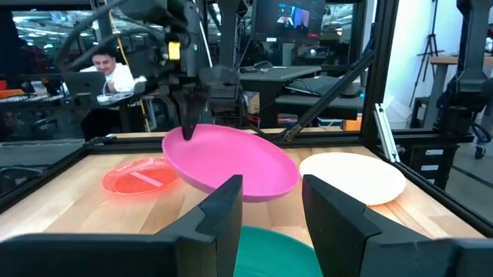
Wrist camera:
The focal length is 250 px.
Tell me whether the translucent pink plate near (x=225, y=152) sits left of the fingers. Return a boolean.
true
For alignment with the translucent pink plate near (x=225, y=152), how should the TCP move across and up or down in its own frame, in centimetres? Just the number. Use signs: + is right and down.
(-4.8, 9.7)
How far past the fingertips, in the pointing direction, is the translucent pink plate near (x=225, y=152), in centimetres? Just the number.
26.7
